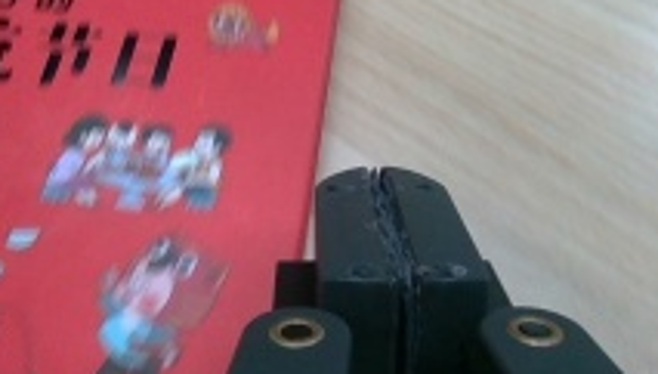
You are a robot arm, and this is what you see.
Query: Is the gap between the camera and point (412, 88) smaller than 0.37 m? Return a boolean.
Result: true
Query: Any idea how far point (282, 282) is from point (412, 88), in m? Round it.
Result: 0.09
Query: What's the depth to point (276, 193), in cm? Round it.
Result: 13
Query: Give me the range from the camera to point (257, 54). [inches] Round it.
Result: 6
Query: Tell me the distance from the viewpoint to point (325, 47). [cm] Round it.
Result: 15
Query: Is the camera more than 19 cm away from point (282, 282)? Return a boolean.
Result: false
